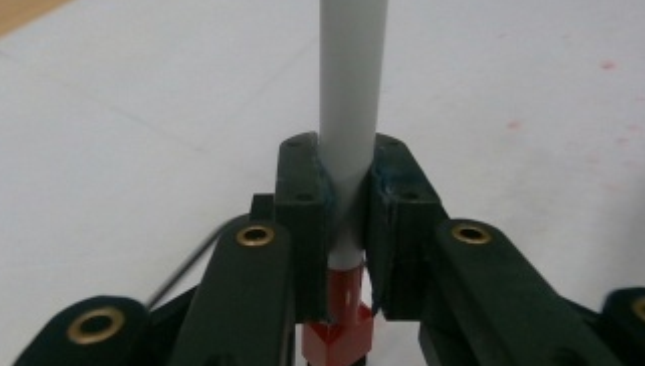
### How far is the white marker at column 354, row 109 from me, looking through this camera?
Around 71mm

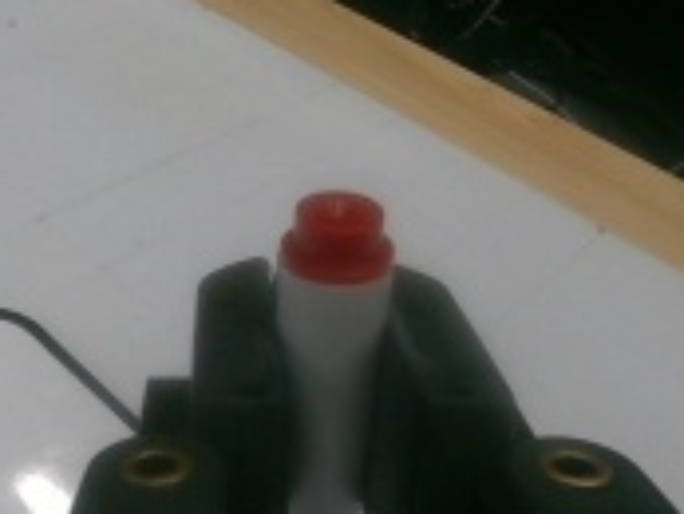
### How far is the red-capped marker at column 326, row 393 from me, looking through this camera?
Around 91mm

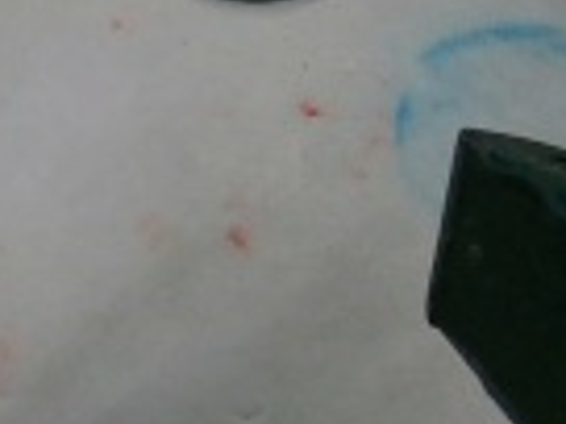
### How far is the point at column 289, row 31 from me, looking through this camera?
Around 173mm

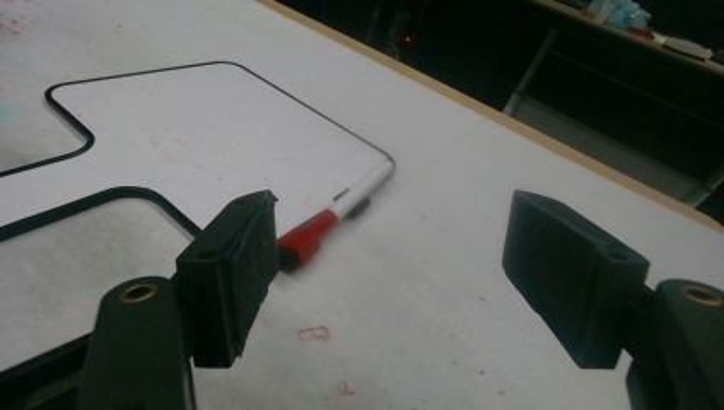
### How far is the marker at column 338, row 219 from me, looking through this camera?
Around 224mm

